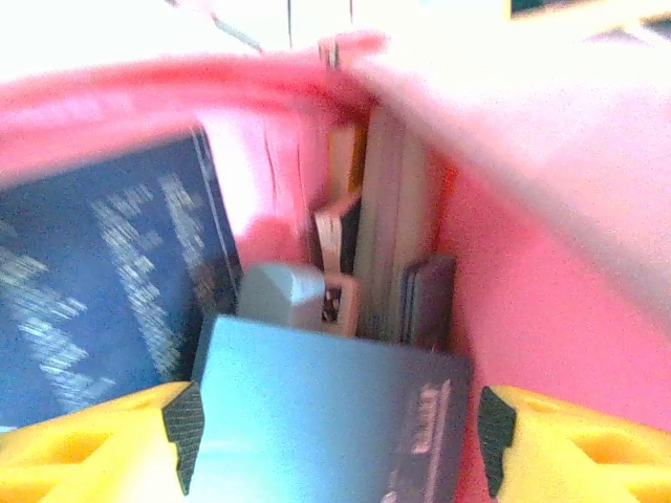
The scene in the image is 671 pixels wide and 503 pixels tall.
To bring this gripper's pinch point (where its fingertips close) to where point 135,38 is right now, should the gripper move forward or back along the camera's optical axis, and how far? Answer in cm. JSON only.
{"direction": "forward", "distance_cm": 9.8}

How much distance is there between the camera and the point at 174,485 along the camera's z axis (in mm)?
81

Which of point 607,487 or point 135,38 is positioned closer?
point 607,487

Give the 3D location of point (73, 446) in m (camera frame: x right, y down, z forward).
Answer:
(-0.045, 0.034, 0.072)

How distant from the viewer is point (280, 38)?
28.9cm

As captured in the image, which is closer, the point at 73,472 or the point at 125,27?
the point at 73,472

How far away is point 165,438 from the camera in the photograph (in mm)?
76

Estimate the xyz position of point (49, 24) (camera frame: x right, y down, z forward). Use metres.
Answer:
(-0.111, -0.090, 0.161)

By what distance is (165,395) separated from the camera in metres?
0.08

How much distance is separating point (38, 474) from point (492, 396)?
0.08 meters

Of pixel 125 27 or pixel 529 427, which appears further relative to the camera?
pixel 125 27

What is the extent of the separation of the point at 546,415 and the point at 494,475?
22 mm

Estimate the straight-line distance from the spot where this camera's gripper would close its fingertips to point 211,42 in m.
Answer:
0.22

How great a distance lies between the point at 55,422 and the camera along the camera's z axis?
0.07 m

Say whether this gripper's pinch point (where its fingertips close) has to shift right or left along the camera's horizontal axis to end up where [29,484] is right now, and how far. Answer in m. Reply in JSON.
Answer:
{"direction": "left", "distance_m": 0.045}

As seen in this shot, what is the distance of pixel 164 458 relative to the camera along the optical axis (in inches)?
2.98

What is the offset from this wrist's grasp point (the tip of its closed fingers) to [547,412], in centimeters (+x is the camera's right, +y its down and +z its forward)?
(3.9, -0.5, -1.7)

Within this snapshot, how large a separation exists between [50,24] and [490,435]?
0.21 m

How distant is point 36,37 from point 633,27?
0.63 meters

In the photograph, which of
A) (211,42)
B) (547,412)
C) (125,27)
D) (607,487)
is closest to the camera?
(607,487)

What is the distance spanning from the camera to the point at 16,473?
0.190 feet

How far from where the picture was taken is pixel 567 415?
0.244 feet

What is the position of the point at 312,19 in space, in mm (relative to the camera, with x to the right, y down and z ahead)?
(-16, -185, 324)

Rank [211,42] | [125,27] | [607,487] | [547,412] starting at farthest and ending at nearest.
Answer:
[211,42]
[125,27]
[547,412]
[607,487]

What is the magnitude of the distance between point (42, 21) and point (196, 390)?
160mm

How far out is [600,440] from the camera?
0.234ft
